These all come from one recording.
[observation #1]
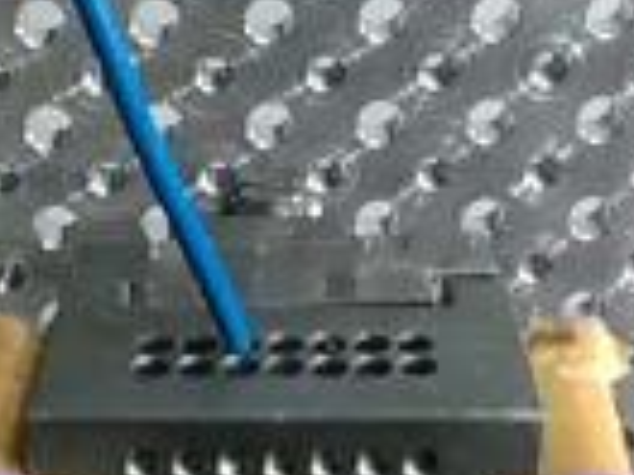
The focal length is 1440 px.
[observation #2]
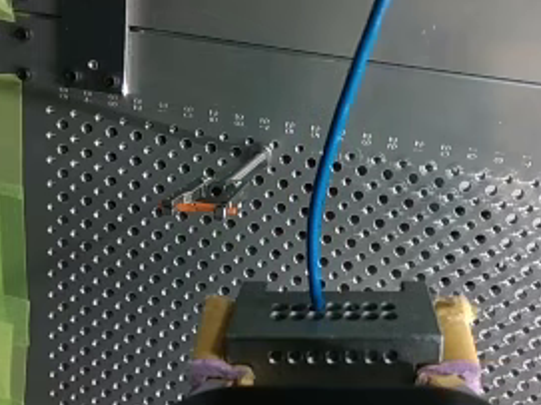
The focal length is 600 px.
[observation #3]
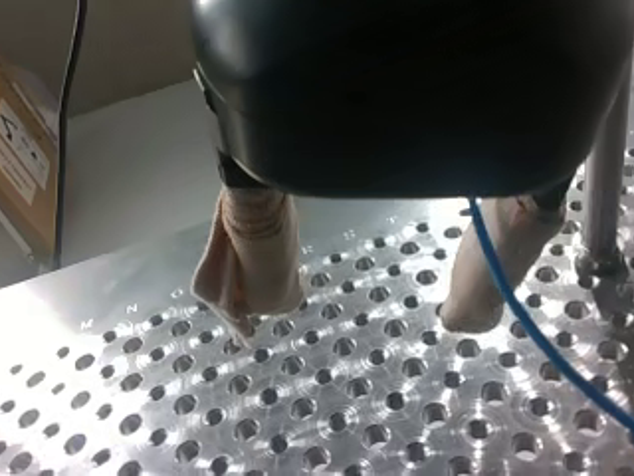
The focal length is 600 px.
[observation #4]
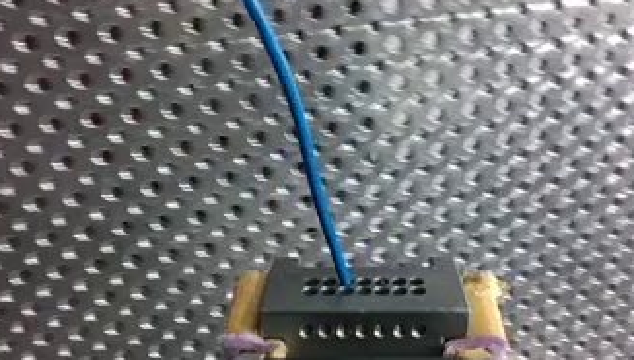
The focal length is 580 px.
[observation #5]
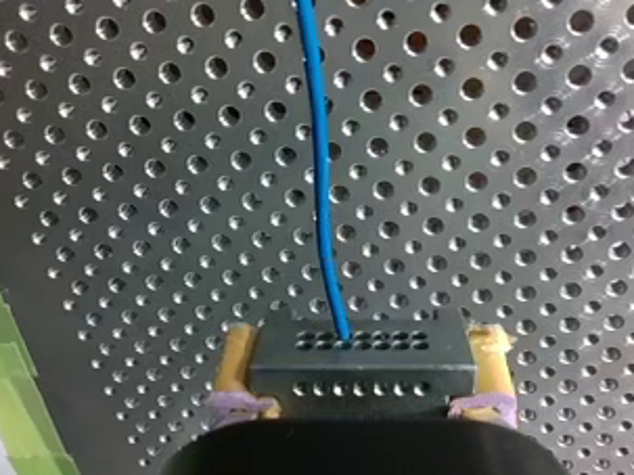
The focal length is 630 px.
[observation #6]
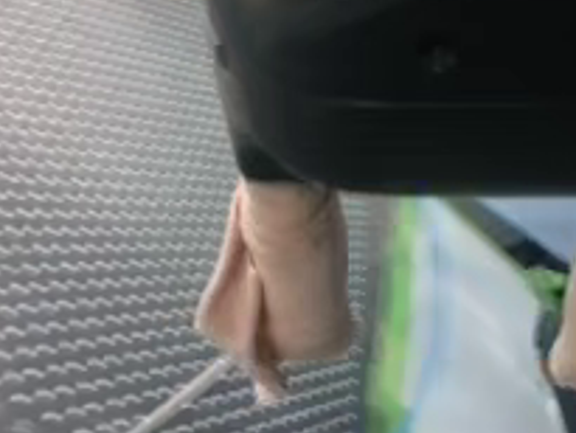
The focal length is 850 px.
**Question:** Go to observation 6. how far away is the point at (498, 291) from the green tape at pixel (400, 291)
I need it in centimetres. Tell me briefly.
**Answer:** Around 24.6 cm.

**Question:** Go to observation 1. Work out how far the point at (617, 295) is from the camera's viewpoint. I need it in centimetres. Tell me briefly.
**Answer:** About 27.9 cm from the camera.

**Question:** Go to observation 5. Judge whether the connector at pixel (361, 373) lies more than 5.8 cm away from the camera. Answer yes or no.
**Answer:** yes

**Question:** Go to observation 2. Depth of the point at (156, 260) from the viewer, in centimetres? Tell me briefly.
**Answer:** Approximately 51.7 cm.

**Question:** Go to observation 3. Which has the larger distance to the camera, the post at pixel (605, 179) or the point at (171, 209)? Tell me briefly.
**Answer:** Looks like the point at (171, 209).

